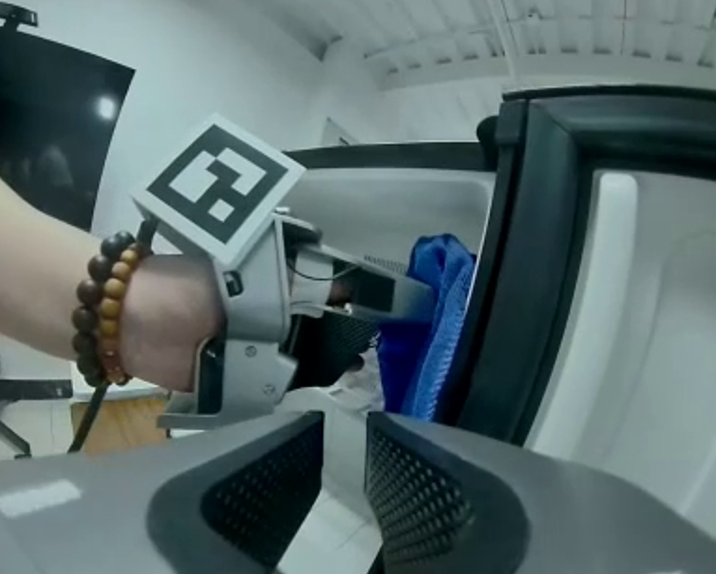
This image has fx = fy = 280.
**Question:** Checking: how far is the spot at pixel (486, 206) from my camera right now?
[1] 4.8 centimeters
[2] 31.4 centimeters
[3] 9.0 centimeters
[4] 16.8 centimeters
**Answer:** [4]

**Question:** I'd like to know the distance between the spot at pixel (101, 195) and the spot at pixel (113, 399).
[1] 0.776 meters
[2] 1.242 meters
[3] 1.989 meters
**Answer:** [2]

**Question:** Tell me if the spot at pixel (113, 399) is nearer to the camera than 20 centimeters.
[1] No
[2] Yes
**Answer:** [1]

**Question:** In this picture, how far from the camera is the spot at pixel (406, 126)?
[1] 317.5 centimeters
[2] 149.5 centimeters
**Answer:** [1]

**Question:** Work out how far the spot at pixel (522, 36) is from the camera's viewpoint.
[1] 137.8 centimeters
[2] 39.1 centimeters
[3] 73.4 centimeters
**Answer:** [1]

